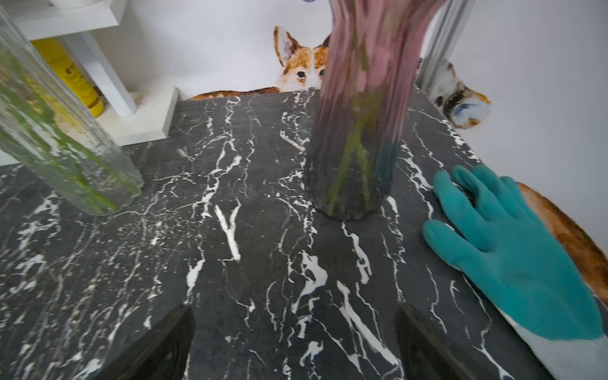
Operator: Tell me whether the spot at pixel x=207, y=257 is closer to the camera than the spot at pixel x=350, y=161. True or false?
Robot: false
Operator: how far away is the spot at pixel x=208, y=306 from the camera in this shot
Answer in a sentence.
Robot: The camera is 206 mm from the spot at pixel x=208, y=306.
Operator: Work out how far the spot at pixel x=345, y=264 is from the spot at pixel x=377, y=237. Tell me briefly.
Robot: Around 50 mm, point to point.
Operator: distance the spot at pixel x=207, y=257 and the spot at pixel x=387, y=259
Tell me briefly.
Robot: About 196 mm apart.
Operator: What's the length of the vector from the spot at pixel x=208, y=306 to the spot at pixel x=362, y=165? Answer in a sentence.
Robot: They're about 194 mm apart.
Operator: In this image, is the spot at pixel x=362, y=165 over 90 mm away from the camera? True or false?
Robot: true
